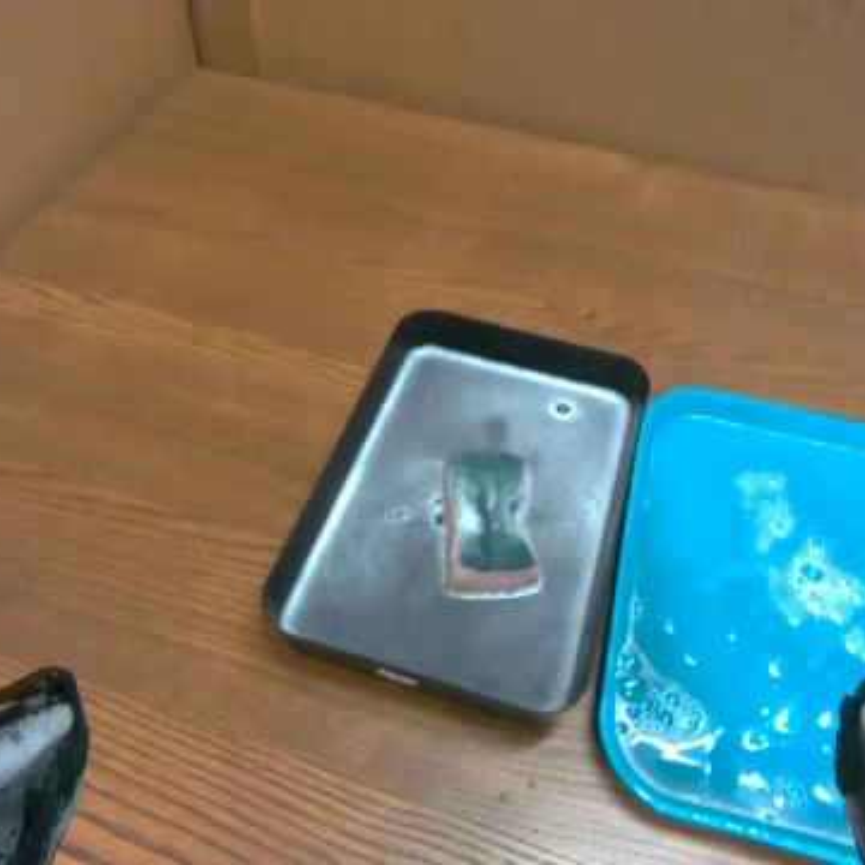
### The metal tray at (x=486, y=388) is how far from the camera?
The depth is 57.7 cm.

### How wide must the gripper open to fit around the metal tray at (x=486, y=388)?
Somewhere near 19.3 cm.

